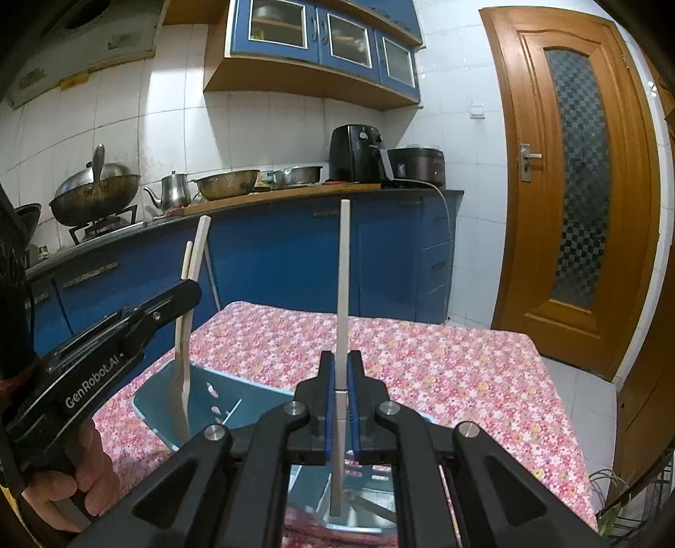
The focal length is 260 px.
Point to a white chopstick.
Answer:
(343, 295)

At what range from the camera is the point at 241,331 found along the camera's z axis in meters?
0.416

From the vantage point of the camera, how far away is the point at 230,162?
93.4cm

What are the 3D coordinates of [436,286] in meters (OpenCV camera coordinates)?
(0.518, -0.038, 1.296)

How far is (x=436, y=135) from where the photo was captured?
46.97 inches

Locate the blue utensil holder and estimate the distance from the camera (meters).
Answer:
[160, 405], 0.151 meters

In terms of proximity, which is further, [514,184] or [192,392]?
[514,184]

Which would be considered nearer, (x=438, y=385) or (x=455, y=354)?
(x=438, y=385)

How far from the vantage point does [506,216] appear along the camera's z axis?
1.078 meters

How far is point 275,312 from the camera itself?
1.571 feet

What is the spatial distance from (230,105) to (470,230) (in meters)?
1.348

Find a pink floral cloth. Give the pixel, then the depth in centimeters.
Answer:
(443, 363), 31.6 centimeters

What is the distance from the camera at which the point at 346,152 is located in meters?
0.991

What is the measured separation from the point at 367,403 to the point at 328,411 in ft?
0.046

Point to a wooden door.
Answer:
(578, 190)

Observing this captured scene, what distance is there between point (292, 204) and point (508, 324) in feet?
4.086

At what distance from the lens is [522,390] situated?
242 mm

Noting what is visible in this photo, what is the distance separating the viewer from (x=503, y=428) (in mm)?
201

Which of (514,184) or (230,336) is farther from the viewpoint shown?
(514,184)

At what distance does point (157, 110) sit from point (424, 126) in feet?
4.513

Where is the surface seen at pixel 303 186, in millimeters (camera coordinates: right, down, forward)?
(-132, -408, 923)
